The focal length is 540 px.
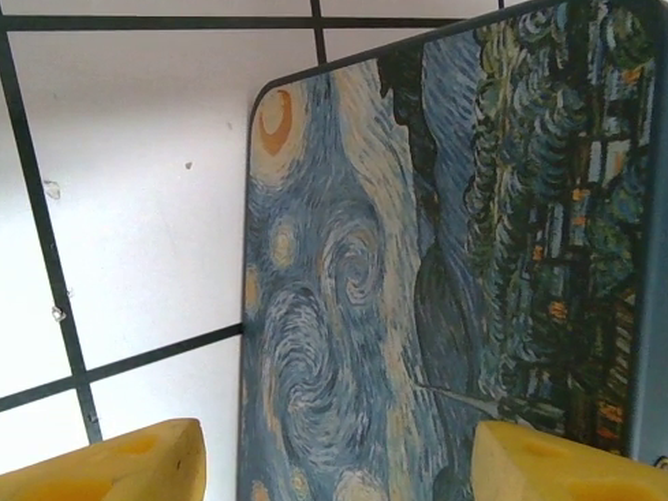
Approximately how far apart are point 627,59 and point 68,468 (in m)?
0.099

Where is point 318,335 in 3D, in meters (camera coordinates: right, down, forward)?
(-0.004, 0.023, 0.146)

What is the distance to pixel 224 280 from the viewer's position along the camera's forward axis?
0.591 ft

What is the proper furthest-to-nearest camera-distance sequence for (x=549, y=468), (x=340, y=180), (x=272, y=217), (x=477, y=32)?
(x=272, y=217) > (x=340, y=180) > (x=477, y=32) > (x=549, y=468)

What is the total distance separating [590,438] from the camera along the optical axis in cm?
8.6

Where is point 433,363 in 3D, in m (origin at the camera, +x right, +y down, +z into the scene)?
(0.021, 0.023, 0.112)

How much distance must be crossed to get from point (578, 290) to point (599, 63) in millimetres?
36

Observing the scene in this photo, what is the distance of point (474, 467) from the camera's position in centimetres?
9.4

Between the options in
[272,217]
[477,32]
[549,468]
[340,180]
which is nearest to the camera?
[549,468]

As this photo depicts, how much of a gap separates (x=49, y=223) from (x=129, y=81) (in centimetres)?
4.7

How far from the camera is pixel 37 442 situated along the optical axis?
153 millimetres

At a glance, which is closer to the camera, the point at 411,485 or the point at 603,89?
the point at 603,89

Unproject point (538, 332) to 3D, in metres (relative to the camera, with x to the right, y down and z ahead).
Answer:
(0.035, 0.014, 0.092)

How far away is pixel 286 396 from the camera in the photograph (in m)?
0.159

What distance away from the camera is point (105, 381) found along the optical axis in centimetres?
16.2

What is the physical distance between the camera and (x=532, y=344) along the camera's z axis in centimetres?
9.3

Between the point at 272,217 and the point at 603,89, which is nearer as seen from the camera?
the point at 603,89

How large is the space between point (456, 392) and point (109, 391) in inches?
4.28

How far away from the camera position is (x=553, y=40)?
0.291 feet

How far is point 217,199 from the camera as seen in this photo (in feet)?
0.577

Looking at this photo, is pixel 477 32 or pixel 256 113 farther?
pixel 256 113

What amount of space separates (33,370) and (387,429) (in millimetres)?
100

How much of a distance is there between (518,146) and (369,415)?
0.233ft
